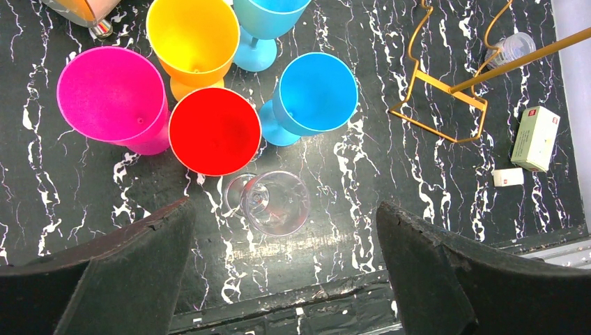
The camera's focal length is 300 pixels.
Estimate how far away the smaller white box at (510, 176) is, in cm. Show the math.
Actual size ≈ 5.9 cm
Edges: (493, 178), (523, 176)
Size in pixels = sqrt((523 - 493)^2 + (178 - 176)^2) = 30 px
Distance from the camera = focal length * actual size / size in pixels = 300 * 5.9 / 30 = 59.0 cm
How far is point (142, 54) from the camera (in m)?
0.418
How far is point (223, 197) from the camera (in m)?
0.437
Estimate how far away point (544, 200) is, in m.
0.596
